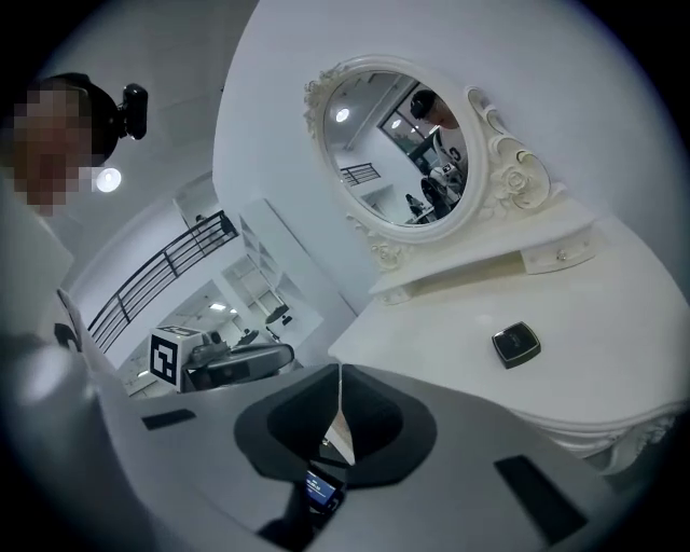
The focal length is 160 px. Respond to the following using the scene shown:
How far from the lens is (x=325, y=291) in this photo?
4.339 feet

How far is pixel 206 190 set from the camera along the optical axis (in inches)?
115.96

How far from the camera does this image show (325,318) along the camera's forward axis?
128.6 centimetres

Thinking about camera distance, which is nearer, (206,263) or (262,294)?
(206,263)

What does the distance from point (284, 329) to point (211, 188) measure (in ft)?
12.55

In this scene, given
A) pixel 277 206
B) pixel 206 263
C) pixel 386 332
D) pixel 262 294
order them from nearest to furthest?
1. pixel 386 332
2. pixel 277 206
3. pixel 206 263
4. pixel 262 294

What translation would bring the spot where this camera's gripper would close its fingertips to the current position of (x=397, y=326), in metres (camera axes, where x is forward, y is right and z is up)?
(0.403, 0.191, -0.087)

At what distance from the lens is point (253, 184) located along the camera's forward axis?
1242 millimetres

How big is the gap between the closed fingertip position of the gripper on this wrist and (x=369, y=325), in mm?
580

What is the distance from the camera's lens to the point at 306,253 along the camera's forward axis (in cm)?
131.1

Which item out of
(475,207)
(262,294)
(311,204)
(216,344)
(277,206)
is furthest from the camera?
(262,294)

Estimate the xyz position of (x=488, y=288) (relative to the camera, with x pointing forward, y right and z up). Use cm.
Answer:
(33.0, 37.4, -1.2)

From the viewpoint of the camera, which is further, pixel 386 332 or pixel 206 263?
pixel 206 263

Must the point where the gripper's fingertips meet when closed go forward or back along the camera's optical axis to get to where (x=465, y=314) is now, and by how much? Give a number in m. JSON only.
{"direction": "forward", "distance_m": 0.227}

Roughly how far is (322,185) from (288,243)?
2.158 feet

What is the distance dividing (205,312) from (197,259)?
4.615ft

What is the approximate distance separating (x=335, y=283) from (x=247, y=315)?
2385 mm

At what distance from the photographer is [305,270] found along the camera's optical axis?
128.7 centimetres

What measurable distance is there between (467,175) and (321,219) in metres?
0.74

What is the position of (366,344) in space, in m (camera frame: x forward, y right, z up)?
(0.546, 0.086, -0.213)

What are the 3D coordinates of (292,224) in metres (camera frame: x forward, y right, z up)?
(1.214, -0.384, 0.465)

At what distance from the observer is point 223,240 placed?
3.03m

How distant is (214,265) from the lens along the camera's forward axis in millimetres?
2728

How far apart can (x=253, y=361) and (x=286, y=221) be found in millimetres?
1288

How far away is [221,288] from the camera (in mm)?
2723

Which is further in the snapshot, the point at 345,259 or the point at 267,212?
the point at 267,212

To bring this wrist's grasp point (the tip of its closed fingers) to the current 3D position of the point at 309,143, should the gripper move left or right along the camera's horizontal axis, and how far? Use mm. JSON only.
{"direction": "left", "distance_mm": 133}
